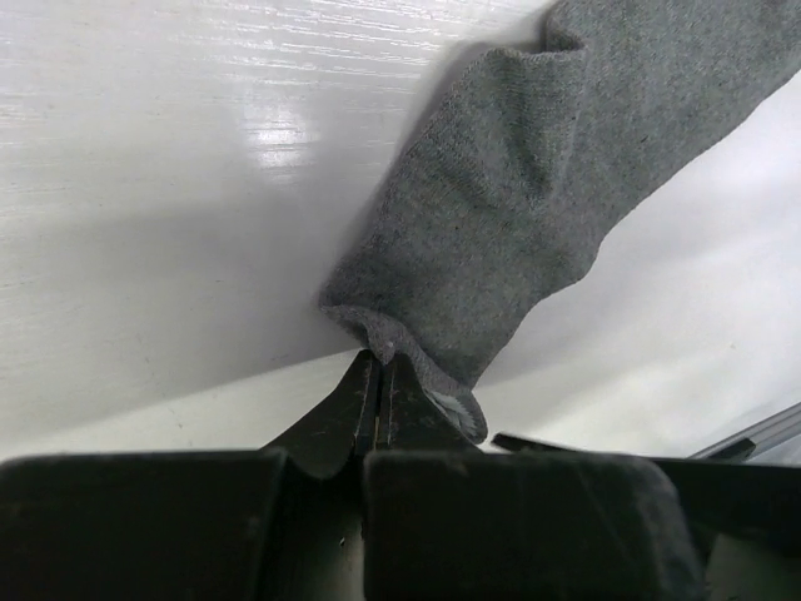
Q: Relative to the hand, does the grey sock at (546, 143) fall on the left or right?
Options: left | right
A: right
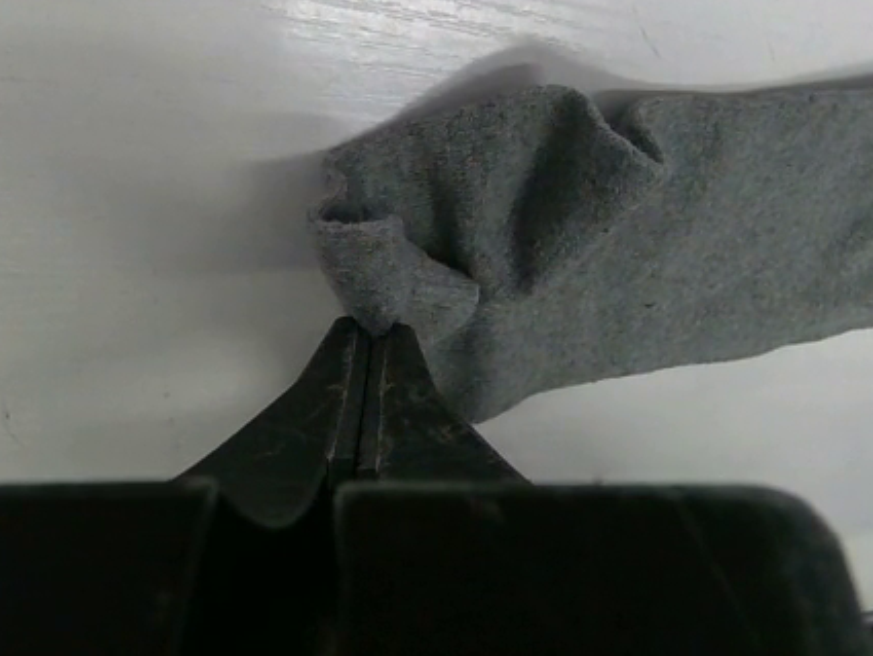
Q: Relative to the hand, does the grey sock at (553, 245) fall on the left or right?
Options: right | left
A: right
